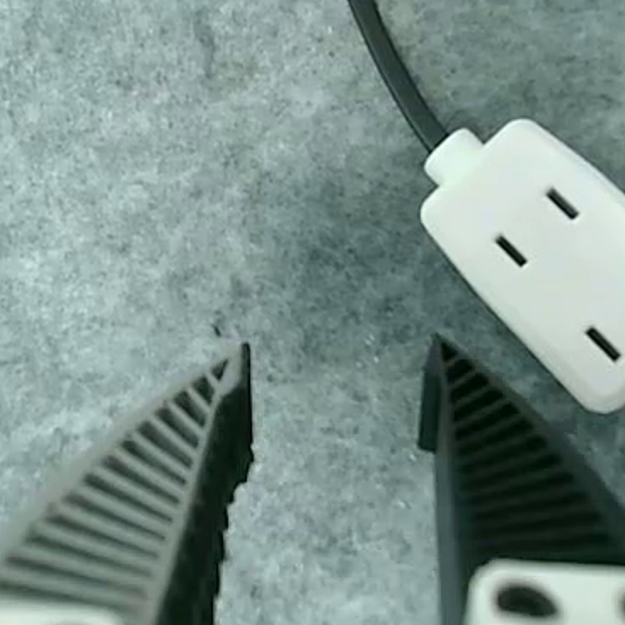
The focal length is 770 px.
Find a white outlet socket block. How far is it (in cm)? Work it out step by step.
Location: (608, 300)
Endpoints: (498, 314), (621, 191)
Size in pixels = √((621 − 498)² + (314 − 191)²) = 174 px
True size ≈ 2.9 cm
Distance from the camera = focal length × true size / size in pixels = 770 × 2.9 / 174 = 12.8 cm
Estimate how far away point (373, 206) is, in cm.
16.0
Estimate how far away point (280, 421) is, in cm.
16.2
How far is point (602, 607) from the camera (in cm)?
7.0
